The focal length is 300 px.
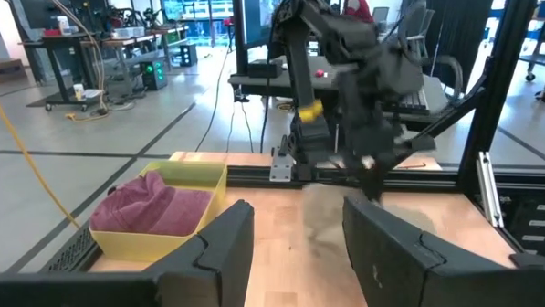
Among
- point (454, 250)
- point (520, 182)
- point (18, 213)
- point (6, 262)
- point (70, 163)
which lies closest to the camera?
point (454, 250)

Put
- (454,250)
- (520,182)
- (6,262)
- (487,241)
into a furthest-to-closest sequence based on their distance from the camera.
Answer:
(6,262)
(520,182)
(487,241)
(454,250)

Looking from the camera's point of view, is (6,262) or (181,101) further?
(181,101)

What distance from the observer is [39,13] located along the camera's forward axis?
3.64 meters

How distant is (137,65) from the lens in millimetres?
4860

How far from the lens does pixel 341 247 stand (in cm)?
53.1

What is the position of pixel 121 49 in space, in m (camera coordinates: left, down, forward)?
(2.325, -1.597, 4.482)

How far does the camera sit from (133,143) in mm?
3115

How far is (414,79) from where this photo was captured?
0.37 metres

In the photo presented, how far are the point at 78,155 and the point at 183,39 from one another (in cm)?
327.8

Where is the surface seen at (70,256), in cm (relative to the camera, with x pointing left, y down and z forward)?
(35.1, 17.8, 50.2)

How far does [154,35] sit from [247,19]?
4.34 m

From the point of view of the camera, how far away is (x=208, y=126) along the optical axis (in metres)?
3.48

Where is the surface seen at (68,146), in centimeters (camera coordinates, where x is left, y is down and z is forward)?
(216.7, -7.2, 306.5)

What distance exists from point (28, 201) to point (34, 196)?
5.6cm

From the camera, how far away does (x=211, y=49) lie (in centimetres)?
554.8

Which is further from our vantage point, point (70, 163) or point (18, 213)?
point (70, 163)

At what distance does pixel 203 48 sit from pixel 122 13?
4.790 feet

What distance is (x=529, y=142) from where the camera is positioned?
2852 mm

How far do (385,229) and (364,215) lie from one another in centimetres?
1.1

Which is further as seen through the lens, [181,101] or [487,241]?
[181,101]

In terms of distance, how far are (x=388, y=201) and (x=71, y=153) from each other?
3.20m

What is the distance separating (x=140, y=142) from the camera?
316.0cm
